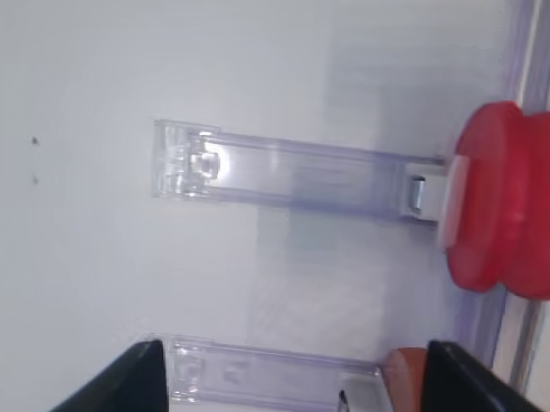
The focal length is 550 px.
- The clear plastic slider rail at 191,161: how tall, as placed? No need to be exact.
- 4 cm
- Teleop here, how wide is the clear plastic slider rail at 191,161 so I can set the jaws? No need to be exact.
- 3 cm
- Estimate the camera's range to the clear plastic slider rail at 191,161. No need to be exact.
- 28 cm
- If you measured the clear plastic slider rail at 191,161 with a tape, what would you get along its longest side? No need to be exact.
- 15 cm
